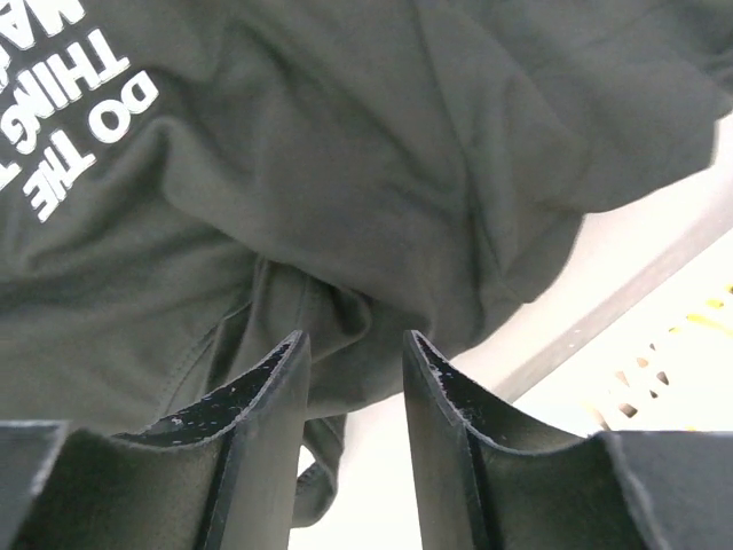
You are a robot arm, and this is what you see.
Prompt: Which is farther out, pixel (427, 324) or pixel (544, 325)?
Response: Pixel (544, 325)

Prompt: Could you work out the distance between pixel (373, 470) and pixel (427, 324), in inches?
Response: 4.3 inches

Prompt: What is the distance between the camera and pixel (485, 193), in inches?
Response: 6.7 inches

